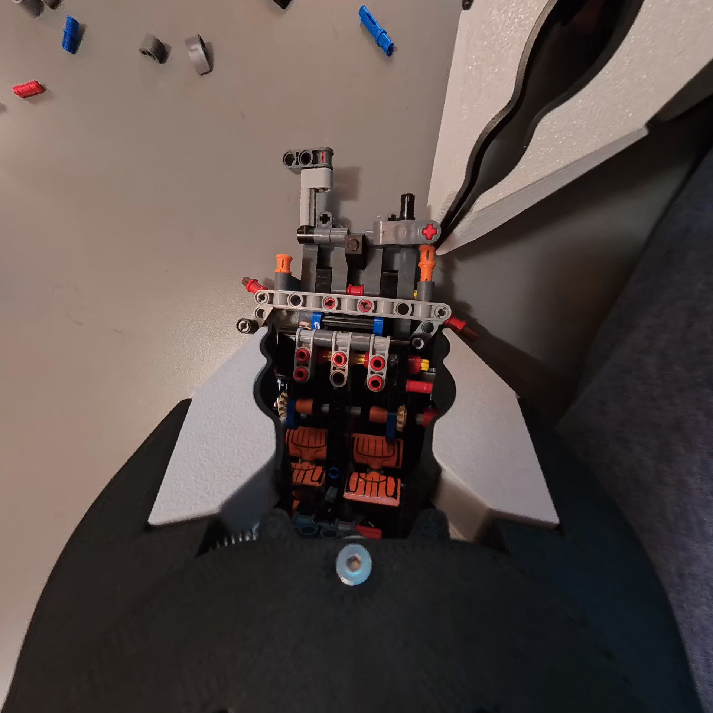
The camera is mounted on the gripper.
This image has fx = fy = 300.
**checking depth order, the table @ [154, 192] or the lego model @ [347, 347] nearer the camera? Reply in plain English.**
The lego model sits closer.

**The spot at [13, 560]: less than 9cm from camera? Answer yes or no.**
no

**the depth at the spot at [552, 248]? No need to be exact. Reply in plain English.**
Looks like 14cm.

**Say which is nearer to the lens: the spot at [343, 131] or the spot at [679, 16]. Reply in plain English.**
The nearer one is the spot at [679, 16].

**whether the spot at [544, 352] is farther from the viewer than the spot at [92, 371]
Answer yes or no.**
no

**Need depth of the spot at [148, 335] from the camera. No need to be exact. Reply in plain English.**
It's roughly 17cm from the lens.

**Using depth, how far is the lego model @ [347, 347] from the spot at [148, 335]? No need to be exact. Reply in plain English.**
Close to 12cm.

